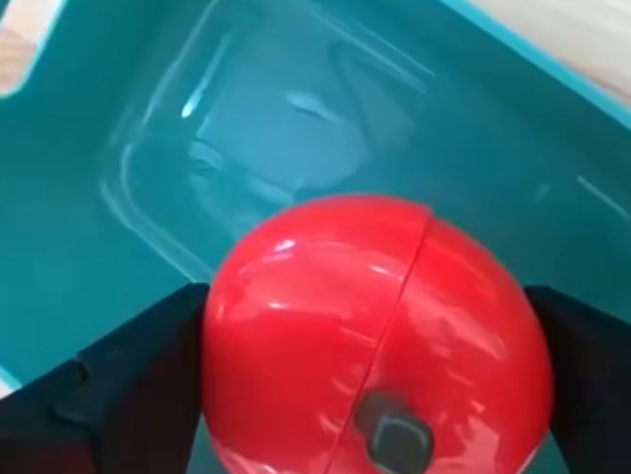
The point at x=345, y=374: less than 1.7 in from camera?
No

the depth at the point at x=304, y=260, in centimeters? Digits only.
8.1

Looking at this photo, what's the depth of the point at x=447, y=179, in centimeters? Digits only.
13.5

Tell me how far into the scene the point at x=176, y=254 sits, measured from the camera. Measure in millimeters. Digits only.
155

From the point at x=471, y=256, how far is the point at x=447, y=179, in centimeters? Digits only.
5.5

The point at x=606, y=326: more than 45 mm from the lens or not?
Yes

